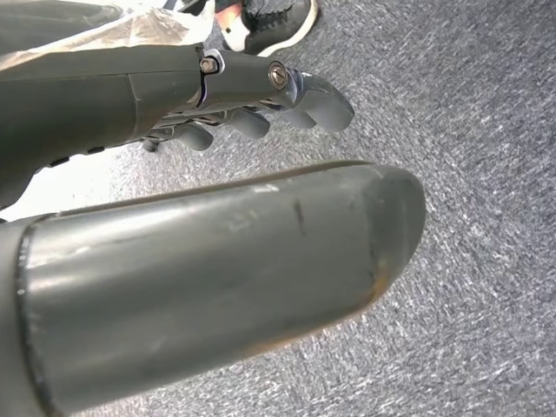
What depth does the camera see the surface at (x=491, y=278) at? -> approx. 22.7in
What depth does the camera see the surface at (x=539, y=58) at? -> approx. 24.4in
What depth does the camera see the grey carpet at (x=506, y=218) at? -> approx. 23.1in
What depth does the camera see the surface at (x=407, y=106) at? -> approx. 29.0in
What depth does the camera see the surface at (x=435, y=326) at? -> approx. 23.9in
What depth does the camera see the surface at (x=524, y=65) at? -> approx. 24.8in
